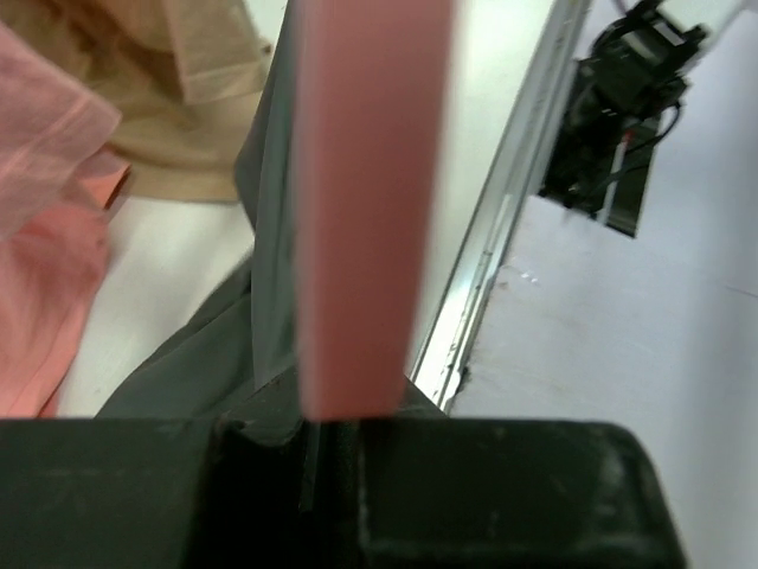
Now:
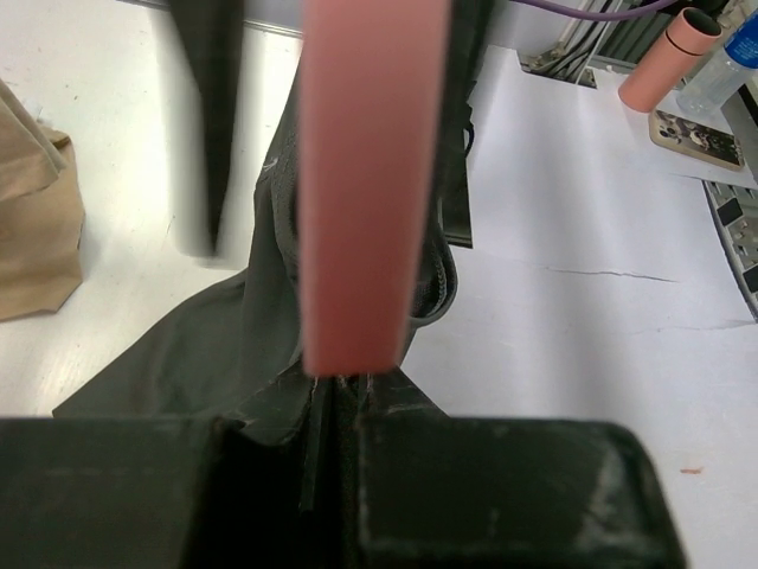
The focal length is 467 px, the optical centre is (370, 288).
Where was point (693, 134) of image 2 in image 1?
out of view
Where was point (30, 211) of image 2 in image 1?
[227, 112]
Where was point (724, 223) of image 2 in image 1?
out of view
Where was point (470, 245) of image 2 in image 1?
[632, 235]
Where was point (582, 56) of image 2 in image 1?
out of view
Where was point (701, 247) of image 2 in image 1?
out of view
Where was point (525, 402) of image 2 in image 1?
[645, 412]
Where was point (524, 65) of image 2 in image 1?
out of view
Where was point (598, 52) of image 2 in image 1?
out of view
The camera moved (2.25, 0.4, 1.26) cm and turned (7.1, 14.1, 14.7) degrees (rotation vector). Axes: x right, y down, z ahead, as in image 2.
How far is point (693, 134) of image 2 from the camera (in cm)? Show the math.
Same point in image 1: out of view, so can't triangulate
Estimated depth ≈ 71.3 cm
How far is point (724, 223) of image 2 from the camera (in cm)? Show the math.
Same point in image 1: out of view, so can't triangulate
Estimated depth ≈ 64.3 cm
